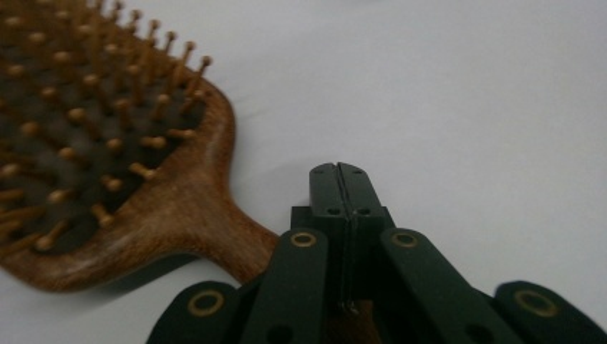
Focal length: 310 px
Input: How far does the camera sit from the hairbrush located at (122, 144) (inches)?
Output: That's 3.3 inches.
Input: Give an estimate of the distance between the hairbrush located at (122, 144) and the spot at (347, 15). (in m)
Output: Somewhere around 0.125 meters.
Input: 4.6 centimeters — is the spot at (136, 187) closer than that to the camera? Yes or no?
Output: No.
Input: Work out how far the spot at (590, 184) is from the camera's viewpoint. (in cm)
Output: Around 12.9 centimeters.
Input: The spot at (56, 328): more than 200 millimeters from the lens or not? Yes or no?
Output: No.
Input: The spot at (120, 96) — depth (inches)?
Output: Looks like 3.4 inches.
